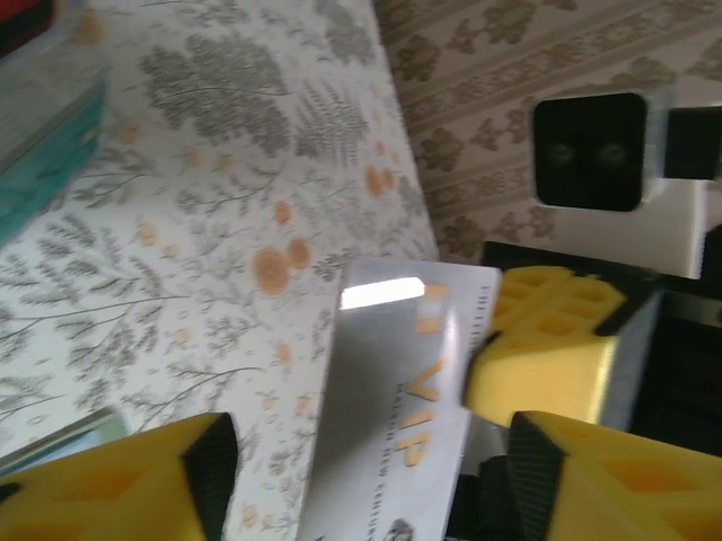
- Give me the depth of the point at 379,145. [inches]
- About 22 in.
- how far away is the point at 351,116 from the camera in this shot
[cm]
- Roughly 51 cm from the viewpoint.
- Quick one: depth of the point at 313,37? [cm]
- The depth is 46 cm.
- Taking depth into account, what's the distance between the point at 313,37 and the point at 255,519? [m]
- Around 0.45 m, point to point.
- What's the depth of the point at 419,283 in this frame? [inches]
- That's 4 in.
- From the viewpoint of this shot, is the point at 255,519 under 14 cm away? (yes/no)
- no
